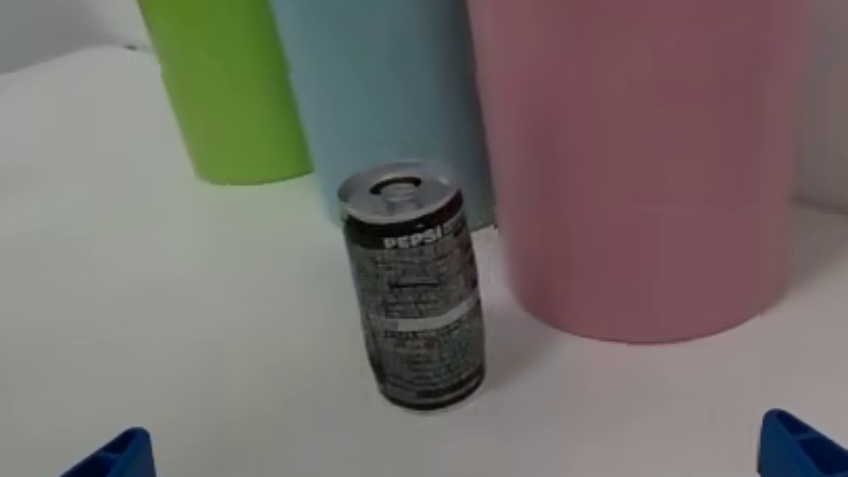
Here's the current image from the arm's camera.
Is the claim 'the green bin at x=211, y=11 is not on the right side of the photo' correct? yes
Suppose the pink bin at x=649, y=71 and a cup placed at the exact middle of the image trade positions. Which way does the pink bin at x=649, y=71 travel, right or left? left
